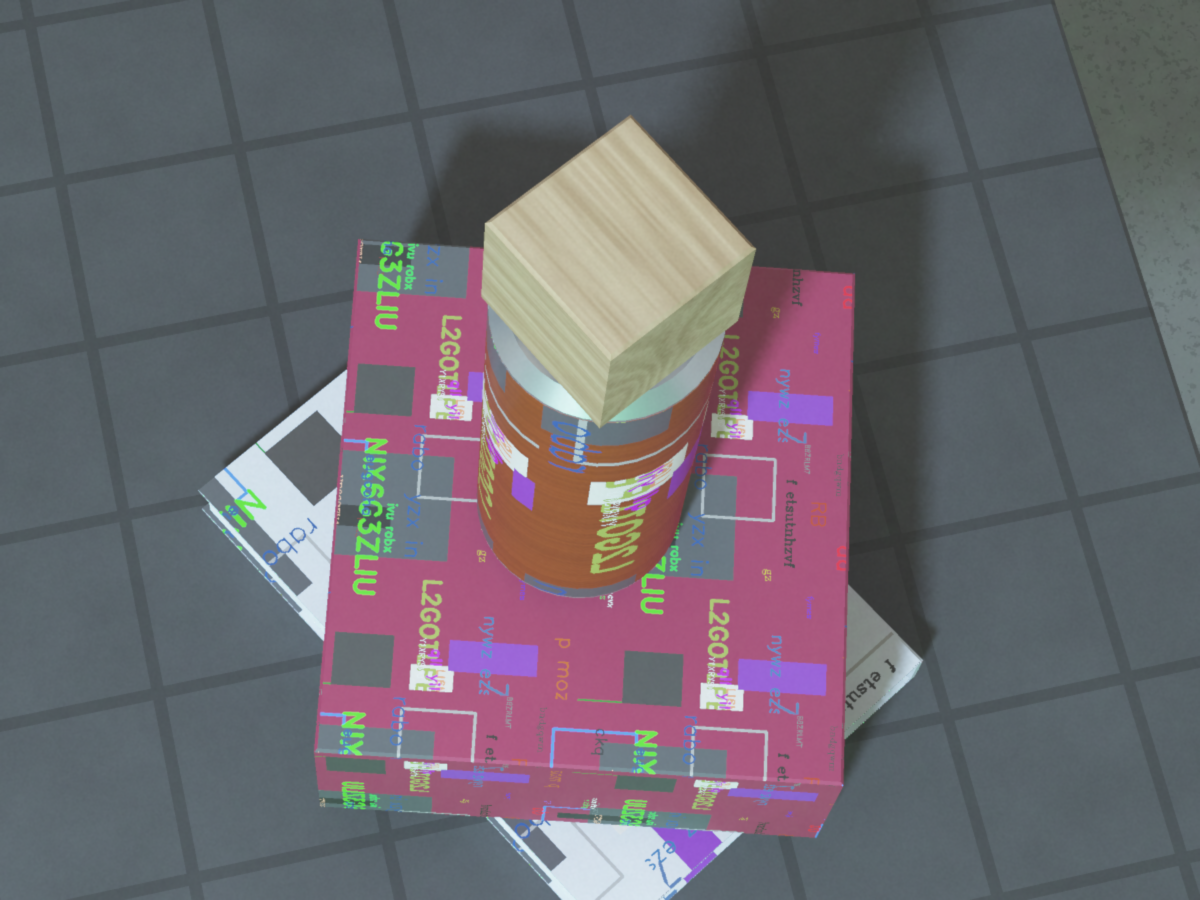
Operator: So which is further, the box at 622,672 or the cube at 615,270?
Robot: box
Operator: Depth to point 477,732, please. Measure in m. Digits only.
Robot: 0.777
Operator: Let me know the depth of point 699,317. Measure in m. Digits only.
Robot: 0.649
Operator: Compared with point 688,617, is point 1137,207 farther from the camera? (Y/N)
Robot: Y
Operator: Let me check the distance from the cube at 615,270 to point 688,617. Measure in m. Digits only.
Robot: 0.178
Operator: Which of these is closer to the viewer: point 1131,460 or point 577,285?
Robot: point 577,285
